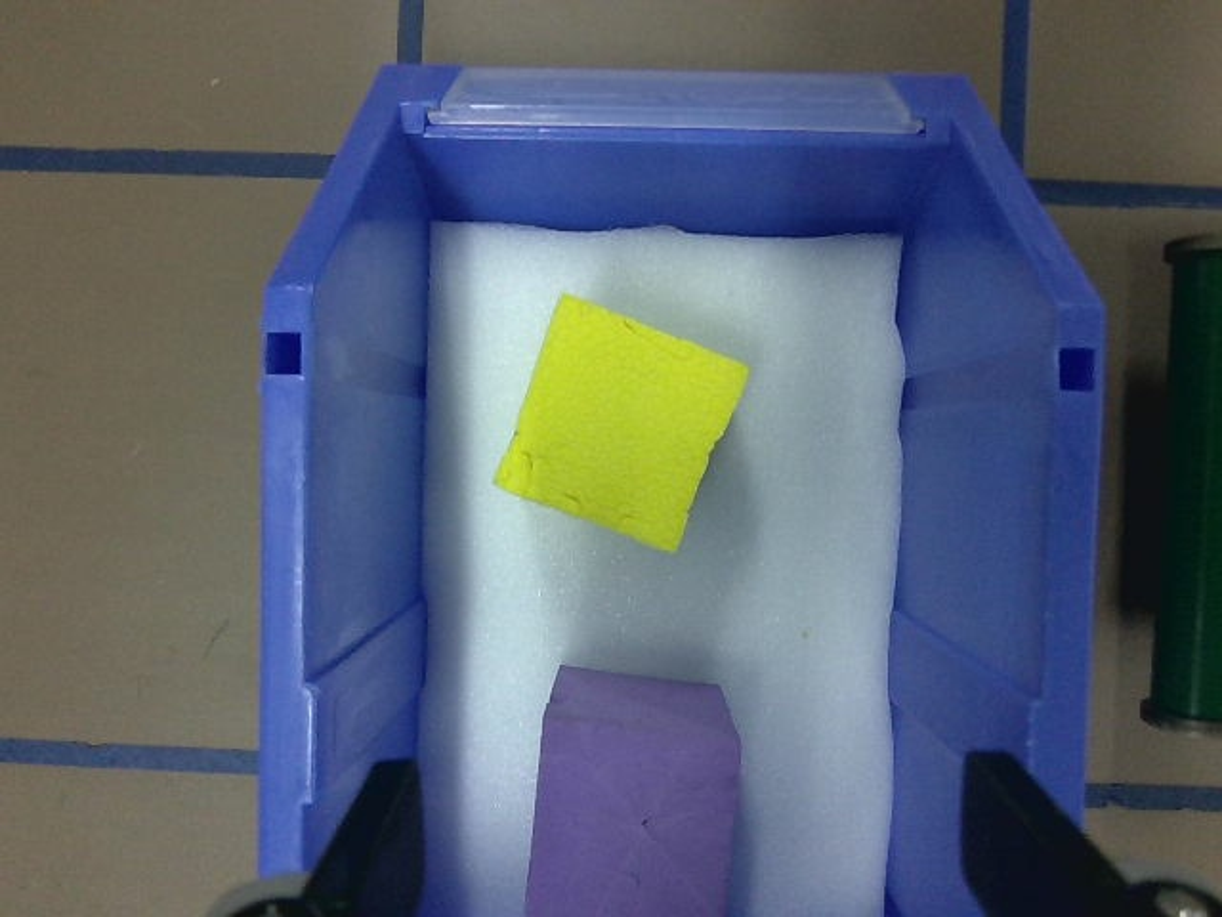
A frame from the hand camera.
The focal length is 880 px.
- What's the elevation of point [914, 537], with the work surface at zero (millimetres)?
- 45mm
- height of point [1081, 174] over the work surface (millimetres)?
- 0mm
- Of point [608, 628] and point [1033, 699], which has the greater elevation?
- Point [1033, 699]
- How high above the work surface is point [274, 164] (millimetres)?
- 0mm
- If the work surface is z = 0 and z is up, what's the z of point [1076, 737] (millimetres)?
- 136mm
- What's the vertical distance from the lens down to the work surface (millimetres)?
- 349mm
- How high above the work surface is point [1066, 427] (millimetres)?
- 135mm
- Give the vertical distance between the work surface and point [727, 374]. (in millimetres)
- 91mm
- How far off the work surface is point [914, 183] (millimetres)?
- 51mm
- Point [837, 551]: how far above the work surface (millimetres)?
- 30mm
